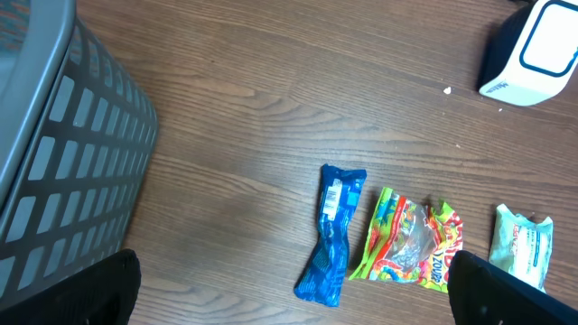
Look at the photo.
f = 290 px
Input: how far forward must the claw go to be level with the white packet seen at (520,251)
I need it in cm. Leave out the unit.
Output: 23.1
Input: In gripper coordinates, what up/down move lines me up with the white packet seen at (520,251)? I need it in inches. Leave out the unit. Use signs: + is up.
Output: -8.2
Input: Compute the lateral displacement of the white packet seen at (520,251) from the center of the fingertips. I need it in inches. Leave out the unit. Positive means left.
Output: -12.3
